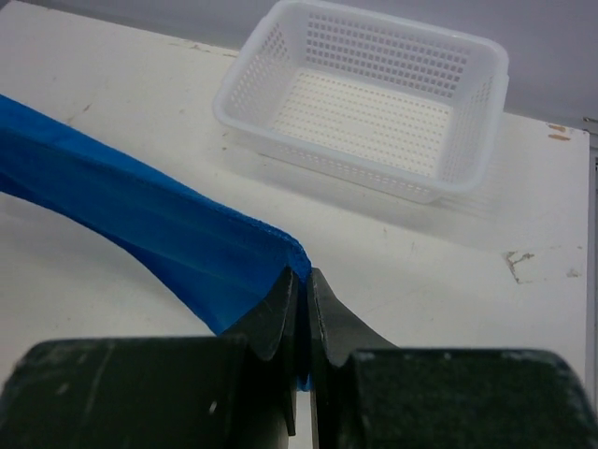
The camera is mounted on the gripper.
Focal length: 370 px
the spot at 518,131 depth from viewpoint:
570 mm
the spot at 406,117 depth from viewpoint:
580 mm
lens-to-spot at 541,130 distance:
571 mm
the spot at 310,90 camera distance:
609 mm
